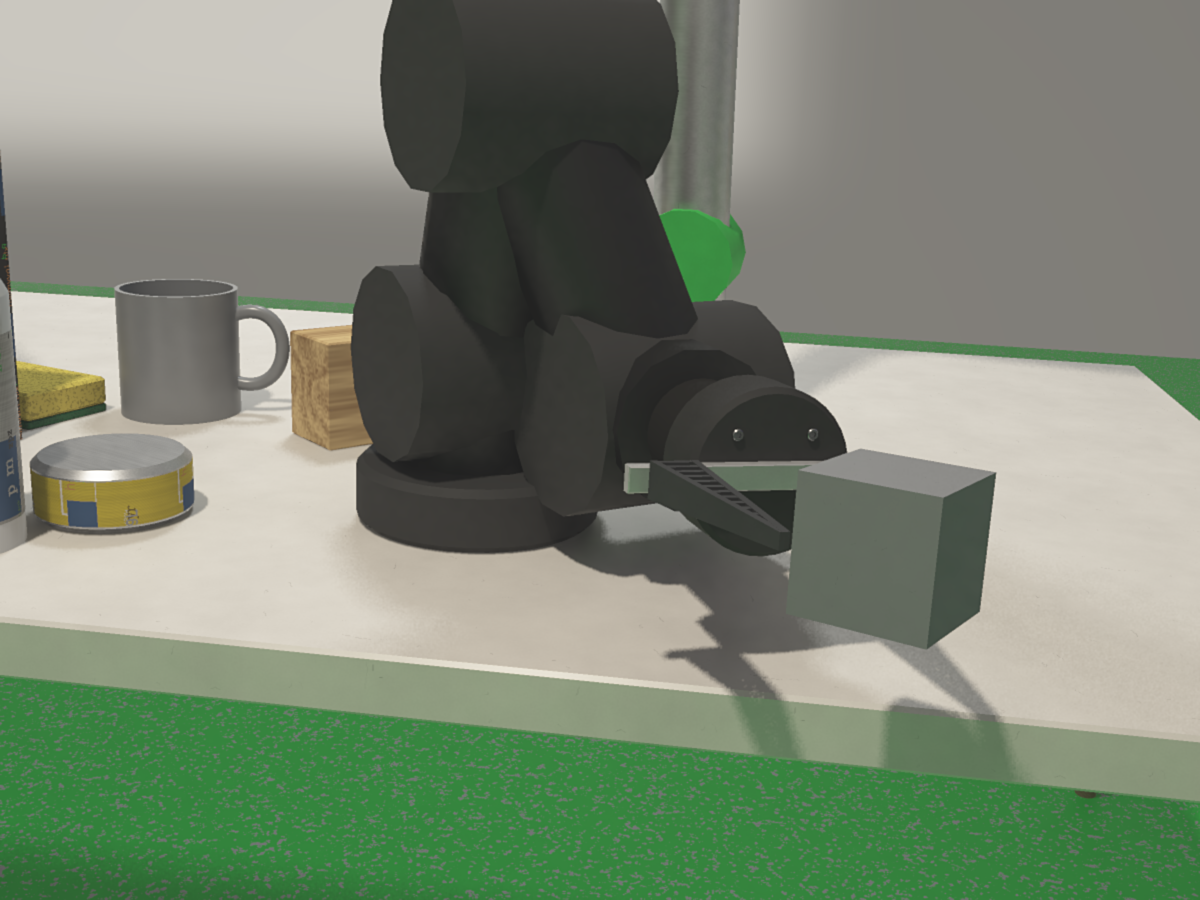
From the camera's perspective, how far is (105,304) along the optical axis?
1.38m

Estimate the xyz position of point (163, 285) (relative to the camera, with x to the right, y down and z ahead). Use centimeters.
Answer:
(-32.0, -12.1, 98.5)

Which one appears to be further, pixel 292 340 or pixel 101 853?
pixel 101 853

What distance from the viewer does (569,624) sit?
2.049 ft

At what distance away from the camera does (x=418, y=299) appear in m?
0.69

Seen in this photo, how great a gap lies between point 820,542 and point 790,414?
0.12 m

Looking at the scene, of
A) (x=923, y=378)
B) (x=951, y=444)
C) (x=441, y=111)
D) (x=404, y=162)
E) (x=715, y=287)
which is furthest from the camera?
(x=923, y=378)

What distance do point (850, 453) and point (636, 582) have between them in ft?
0.71

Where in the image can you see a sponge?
(57,395)

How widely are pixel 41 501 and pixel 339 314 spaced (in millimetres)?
684

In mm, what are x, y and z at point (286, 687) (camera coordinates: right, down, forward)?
(-138, 105, 593)

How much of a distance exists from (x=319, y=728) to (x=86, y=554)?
1.31 metres

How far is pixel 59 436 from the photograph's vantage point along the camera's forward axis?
897mm

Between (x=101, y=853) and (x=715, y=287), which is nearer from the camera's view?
(x=715, y=287)

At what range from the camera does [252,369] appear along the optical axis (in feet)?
3.66

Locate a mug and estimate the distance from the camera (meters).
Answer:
(187, 350), 0.926 meters

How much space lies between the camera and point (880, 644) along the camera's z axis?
24.29 inches

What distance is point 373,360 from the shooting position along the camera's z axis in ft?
2.42

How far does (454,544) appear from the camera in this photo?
2.321ft
